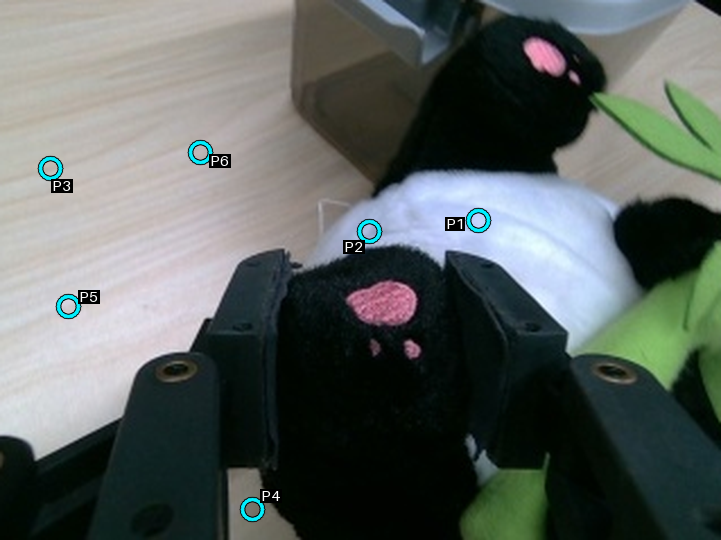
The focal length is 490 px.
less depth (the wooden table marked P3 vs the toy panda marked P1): the toy panda
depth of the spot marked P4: 17.1 centimeters
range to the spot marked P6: 26.0 centimeters
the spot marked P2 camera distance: 15.2 centimeters
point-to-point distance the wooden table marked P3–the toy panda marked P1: 20.8 centimeters
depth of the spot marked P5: 19.5 centimeters
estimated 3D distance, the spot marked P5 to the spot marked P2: 13.4 centimeters
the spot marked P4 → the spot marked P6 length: 18.0 centimeters
